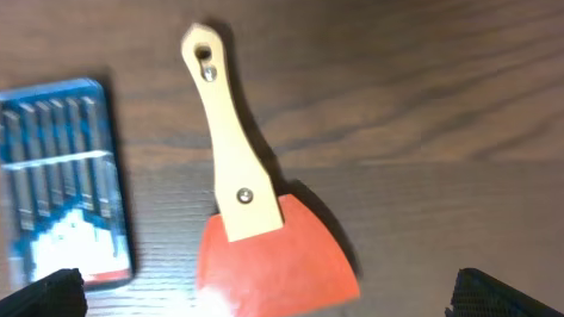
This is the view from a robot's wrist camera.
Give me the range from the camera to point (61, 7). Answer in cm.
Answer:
24.1 cm.
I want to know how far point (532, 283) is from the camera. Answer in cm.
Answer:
24.0 cm.
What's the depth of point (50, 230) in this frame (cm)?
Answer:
24.1 cm.
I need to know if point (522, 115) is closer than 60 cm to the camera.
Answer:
Yep.
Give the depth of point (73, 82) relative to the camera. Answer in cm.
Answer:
23.1 cm.
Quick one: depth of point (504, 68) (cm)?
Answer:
23.9 cm.
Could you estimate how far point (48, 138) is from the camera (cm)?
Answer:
23.6 cm.
